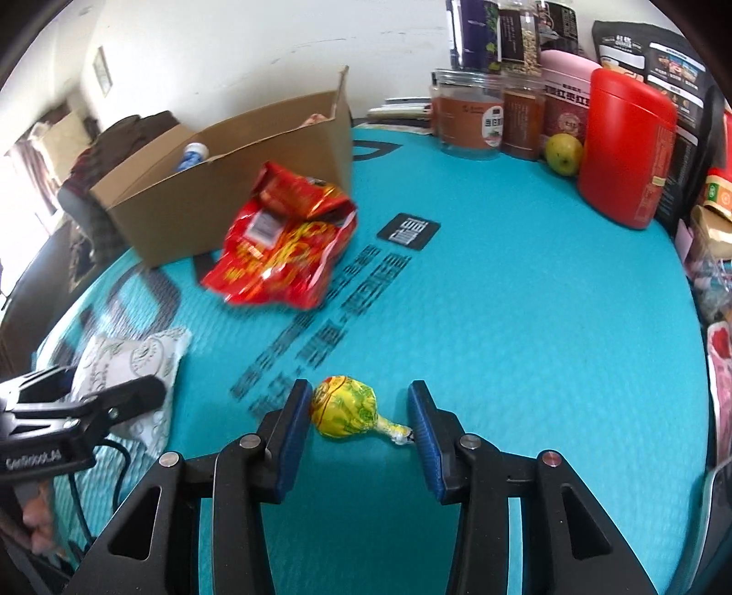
Q: I need the actual distance from the spot at [541, 152] to the spot at [292, 294], not the on-screen one. Report lengths in cm. No need to be exact.
A: 35
Q: Does the spot at [435, 260] lie beyond 10 cm of the camera? Write 1 for yes and 0 for no.
A: 1
Q: What's the spatial distance between the spot at [192, 498] and the spot at [435, 260] in cm? No need to be exact.
A: 18
Q: Find the distance between the spot at [192, 498] and the camera. Report lengths in cm. No need to be exact.
A: 6
Q: Quick one: depth of the spot at [541, 152] in cm? No need to be exact.
A: 26
Q: does the camera sit more than 5 cm from the spot at [596, 341]
Write 1 for yes and 0 for no.
A: 1
